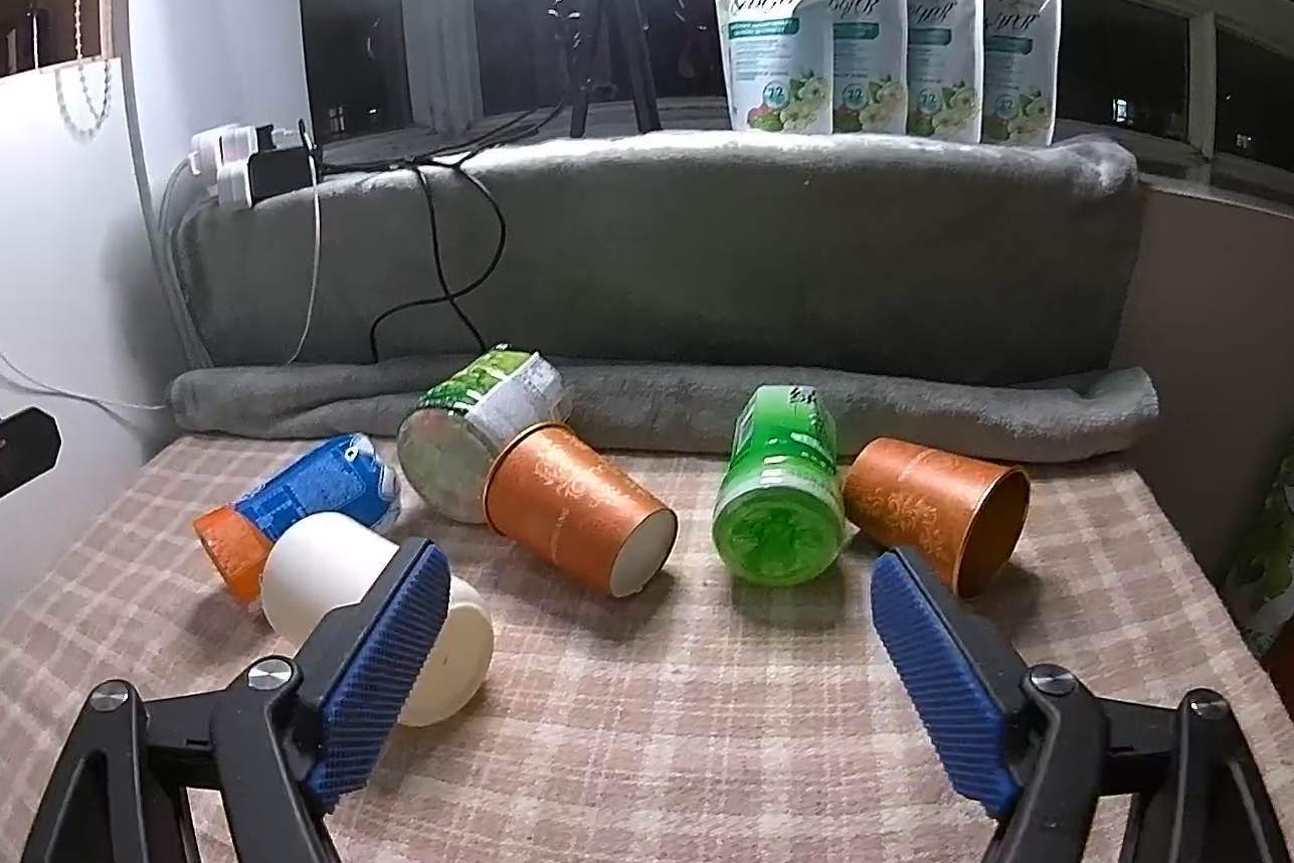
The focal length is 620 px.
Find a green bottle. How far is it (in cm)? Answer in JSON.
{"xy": [778, 499], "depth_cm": 27.6}
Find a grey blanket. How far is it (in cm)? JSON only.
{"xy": [653, 273], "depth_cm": 41.1}
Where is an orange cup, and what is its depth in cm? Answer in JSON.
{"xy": [577, 514], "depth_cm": 28.7}
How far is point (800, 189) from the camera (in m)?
0.370
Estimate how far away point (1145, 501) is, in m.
0.302
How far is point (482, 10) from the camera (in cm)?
104.4
